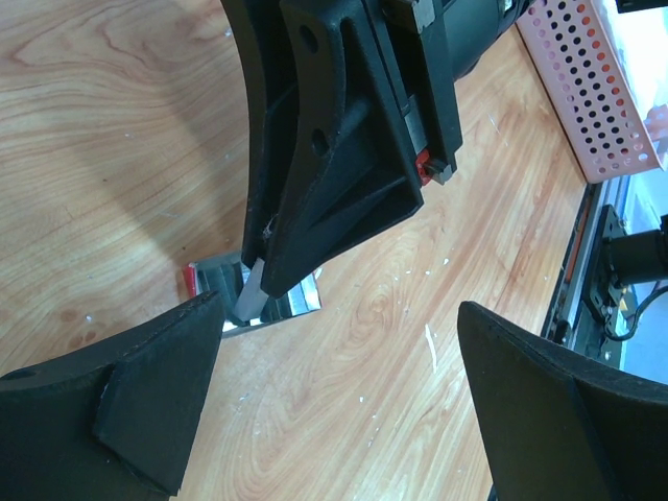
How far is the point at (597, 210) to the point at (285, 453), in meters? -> 0.539 meters
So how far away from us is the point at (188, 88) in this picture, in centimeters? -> 21.5 centimeters
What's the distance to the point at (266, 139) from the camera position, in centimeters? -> 16.2 centimeters
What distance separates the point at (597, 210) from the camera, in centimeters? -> 55.2 centimeters
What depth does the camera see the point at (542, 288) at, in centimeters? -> 41.5 centimeters
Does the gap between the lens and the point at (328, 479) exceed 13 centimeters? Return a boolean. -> True
